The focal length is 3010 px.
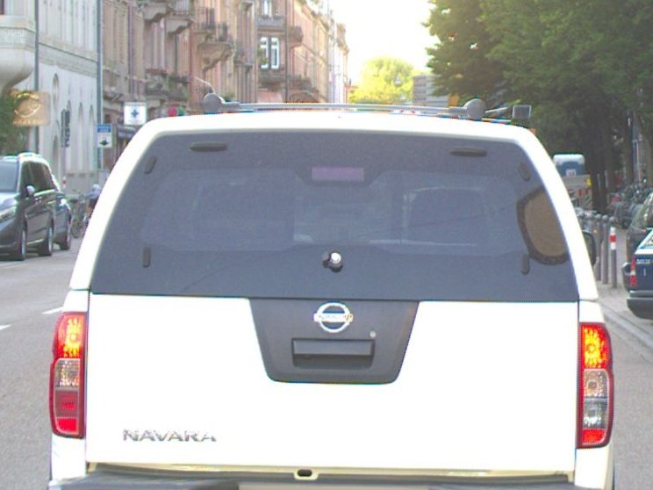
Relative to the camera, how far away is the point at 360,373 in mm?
8858

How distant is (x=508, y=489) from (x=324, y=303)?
2.55ft

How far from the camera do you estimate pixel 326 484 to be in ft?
29.1

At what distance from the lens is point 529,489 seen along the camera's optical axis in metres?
8.90

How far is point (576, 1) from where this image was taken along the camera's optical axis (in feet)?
231

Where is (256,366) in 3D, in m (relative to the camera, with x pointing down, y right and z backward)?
(0.35, -0.20, -8.81)

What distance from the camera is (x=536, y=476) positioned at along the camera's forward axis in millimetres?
8817

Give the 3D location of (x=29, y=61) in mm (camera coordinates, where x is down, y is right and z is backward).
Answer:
(-4562, -7443, -75749)

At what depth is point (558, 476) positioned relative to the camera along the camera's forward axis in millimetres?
8818

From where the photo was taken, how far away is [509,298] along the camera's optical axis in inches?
346

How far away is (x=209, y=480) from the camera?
29.2 feet

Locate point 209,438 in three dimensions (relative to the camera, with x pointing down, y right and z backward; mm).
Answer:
(563, -344, -8829)

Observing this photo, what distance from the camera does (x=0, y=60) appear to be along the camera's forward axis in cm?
7511
